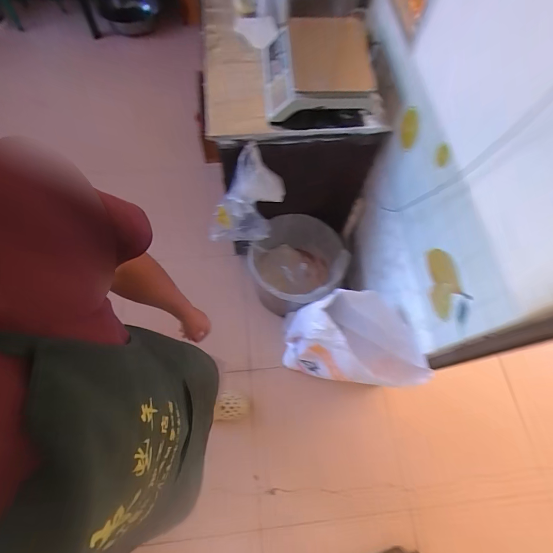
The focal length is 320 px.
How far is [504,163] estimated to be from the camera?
578 millimetres

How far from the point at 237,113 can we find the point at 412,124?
1.667 ft

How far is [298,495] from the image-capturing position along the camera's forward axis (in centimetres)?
120.9

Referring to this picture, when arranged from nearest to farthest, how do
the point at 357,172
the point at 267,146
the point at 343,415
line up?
the point at 267,146
the point at 357,172
the point at 343,415

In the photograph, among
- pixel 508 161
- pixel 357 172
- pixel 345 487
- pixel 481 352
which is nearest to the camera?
pixel 508 161

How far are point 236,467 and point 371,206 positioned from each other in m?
1.132

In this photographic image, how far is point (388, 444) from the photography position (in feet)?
4.284

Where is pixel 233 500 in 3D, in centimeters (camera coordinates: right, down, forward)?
(-16.2, 84.0, 119.4)

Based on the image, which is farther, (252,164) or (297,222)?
(297,222)

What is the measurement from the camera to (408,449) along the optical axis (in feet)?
4.239

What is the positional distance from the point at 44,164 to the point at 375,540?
146.6 centimetres

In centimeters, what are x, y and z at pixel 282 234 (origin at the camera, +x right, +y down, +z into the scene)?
(2.7, -18.7, 142.8)

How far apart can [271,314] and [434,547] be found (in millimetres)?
1038

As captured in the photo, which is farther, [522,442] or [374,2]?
[522,442]

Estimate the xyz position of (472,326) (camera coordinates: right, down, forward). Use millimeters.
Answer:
(430, 109, 697)

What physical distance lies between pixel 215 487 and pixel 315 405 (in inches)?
19.48

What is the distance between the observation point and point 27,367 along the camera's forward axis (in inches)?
9.06

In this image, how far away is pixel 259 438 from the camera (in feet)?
4.267

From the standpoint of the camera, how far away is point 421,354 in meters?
0.874

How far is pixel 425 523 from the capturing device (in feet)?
3.837

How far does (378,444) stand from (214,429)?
677mm

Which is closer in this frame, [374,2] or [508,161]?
[508,161]

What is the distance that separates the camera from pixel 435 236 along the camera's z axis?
811mm
